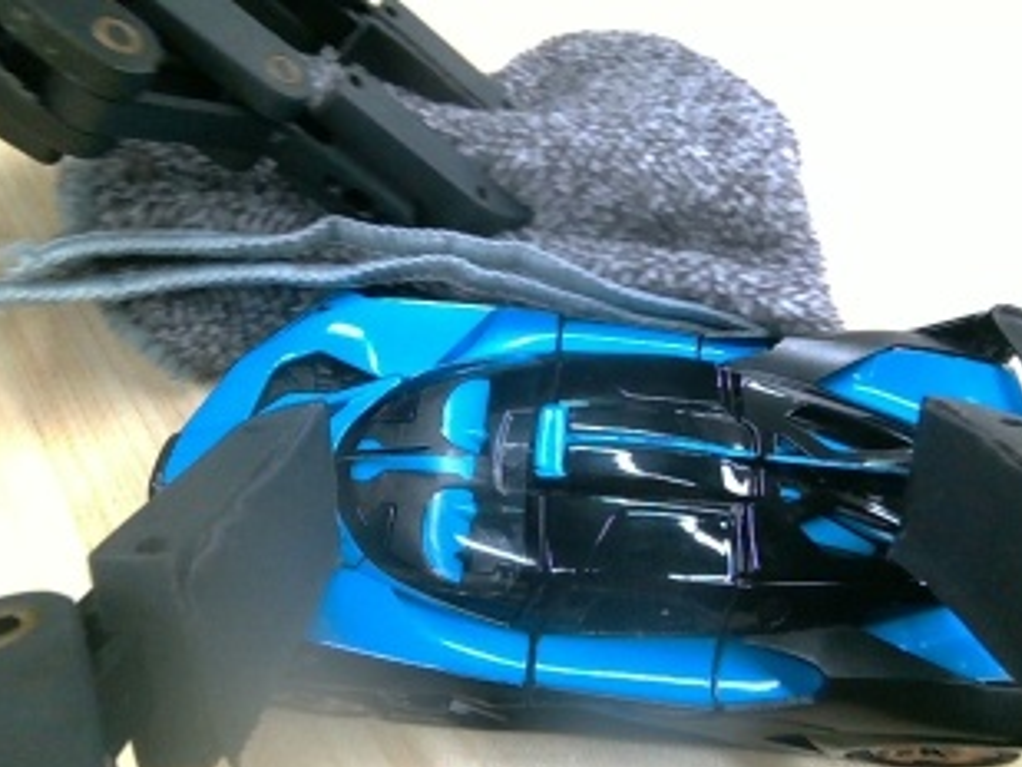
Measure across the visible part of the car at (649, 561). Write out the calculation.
Real size: about 6.2 cm
Opposite edges: (646, 730), (654, 330)
Apparent size = sqrt((654 - 646)^2 + (730 - 330)^2) = 400 px
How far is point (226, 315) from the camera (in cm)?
12.9
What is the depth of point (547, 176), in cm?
12.8
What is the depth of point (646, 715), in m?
0.096
